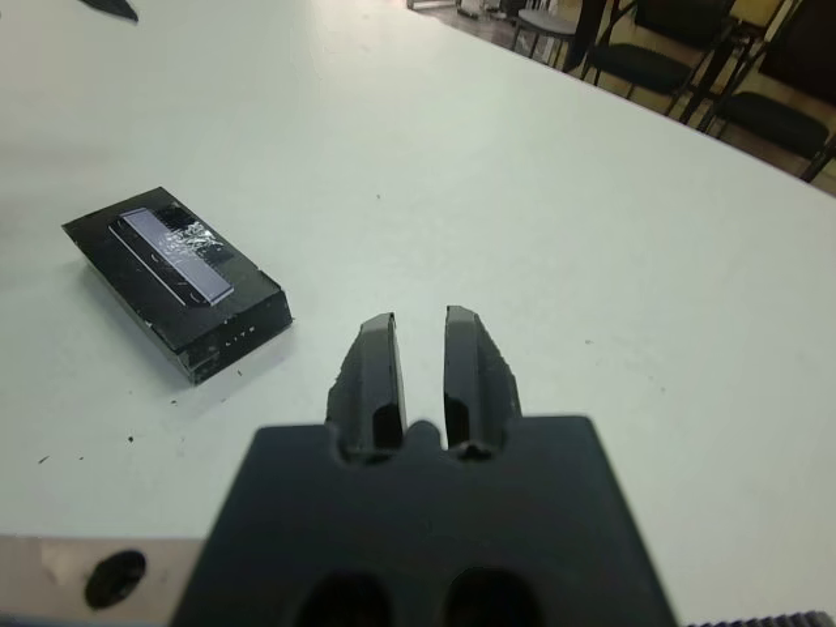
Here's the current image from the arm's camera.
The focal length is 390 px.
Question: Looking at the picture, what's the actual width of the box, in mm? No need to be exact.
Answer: 60 mm

